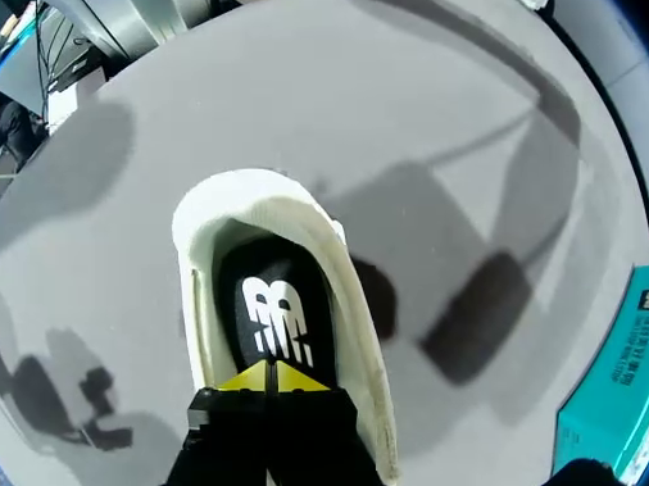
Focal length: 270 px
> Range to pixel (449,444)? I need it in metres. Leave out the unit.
0.181
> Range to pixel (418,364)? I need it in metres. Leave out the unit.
0.188
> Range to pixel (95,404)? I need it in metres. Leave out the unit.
0.153
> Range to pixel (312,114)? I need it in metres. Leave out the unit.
0.204
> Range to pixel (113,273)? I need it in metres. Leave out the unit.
0.174
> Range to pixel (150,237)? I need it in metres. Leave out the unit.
0.181
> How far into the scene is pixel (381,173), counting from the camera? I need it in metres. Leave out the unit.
0.202
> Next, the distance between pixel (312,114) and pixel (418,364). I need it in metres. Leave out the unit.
0.214
